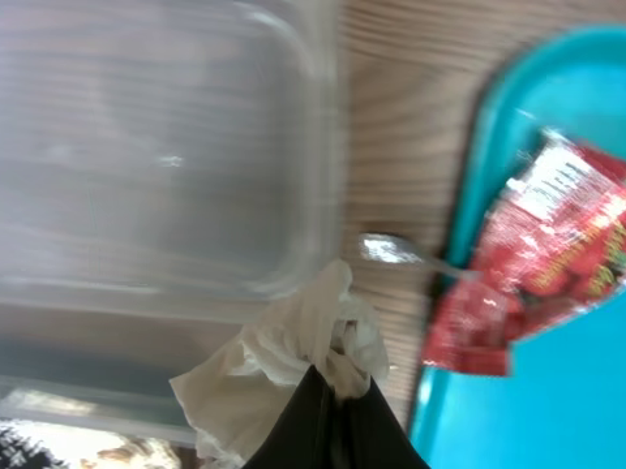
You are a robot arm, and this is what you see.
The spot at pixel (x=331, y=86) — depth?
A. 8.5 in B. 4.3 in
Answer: A
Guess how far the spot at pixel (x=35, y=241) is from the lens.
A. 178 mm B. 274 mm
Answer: B
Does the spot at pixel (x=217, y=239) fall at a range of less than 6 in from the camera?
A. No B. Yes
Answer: A
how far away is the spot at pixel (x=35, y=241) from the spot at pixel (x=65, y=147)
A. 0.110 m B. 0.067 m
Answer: B
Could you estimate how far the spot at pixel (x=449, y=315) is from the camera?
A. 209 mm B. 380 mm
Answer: A
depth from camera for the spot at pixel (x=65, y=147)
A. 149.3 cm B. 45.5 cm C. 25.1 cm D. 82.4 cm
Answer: C
